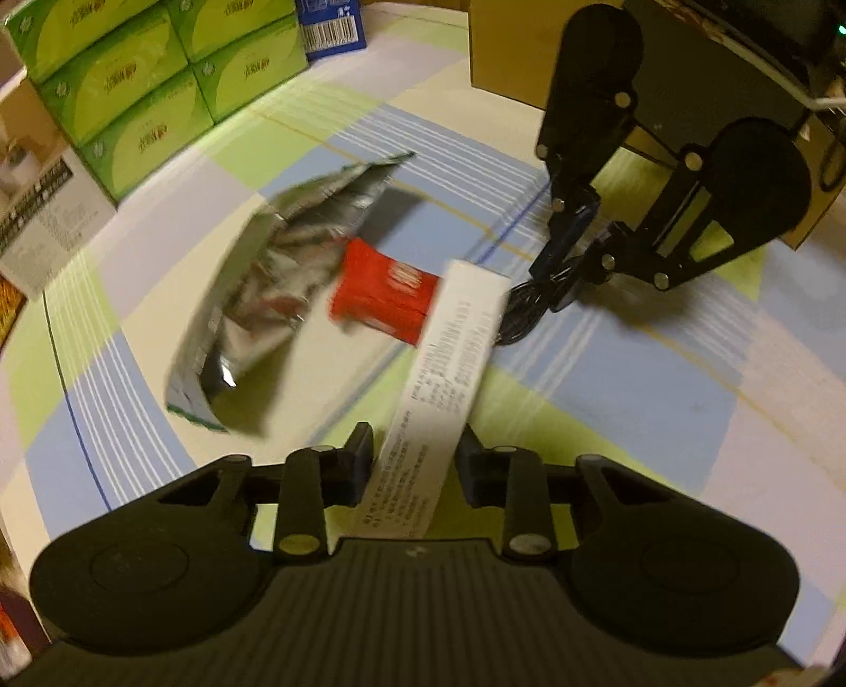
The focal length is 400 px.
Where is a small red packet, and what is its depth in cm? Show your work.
Position in the image: (386, 294)
Edges: (371, 326), (394, 260)
Size in pixels = sqrt((394 - 371)^2 + (326 - 260)^2) = 70 px
Physical size ≈ 3.6 cm
Depth = focal length * physical size / size in pixels = 400 * 3.6 / 70 = 20.6 cm
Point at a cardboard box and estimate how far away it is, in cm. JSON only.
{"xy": [265, 58], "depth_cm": 32.2}
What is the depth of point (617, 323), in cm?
19.9
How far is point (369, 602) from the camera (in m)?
0.047
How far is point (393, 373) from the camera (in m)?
0.197
